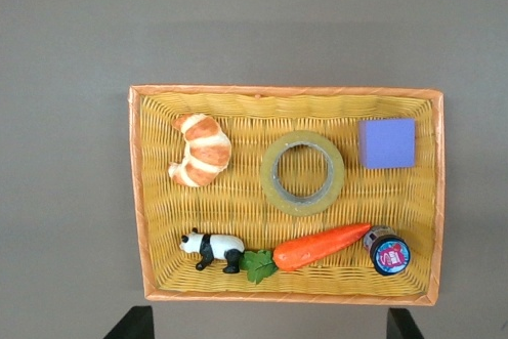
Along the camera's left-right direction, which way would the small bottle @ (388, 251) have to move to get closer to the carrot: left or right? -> left
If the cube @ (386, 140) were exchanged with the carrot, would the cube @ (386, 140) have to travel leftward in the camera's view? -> yes
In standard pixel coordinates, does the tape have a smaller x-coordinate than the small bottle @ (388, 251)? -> yes
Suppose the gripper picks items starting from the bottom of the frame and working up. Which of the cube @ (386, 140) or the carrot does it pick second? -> the cube
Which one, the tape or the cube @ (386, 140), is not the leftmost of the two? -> the cube
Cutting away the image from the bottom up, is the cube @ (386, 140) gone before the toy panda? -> no
